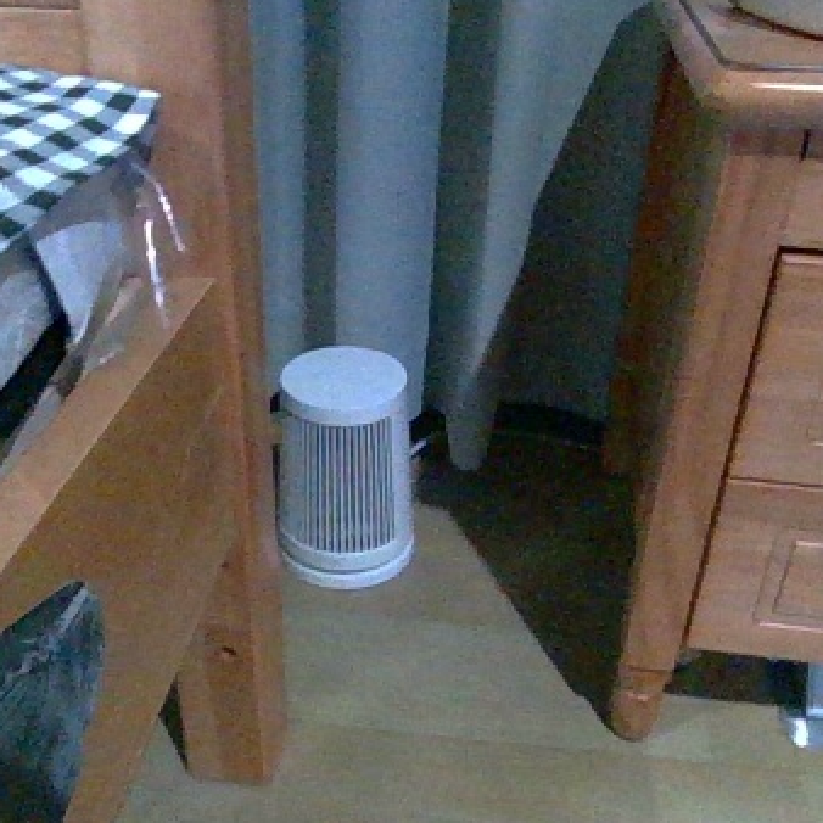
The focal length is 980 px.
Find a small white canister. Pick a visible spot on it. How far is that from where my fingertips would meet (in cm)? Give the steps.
Where the fingertips would meet: at (482, 626), depth ~ 10.2 cm
Small white canister: at (344, 463), depth ~ 83.2 cm
Forward = object depth - fingertip depth = 83.2 - 10.2 = 73.0 cm
Right of the fingertips ~ -5.4 cm
Down from the fingertips ~ 1.4 cm
Distance = sqrt(forward**2 + right**2 + down**2) = sqrt(73.0**2 + (-5.4)**2 + 1.4**2) = 73.2 cm
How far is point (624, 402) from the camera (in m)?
0.950
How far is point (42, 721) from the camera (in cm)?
9.0
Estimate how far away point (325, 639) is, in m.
0.842
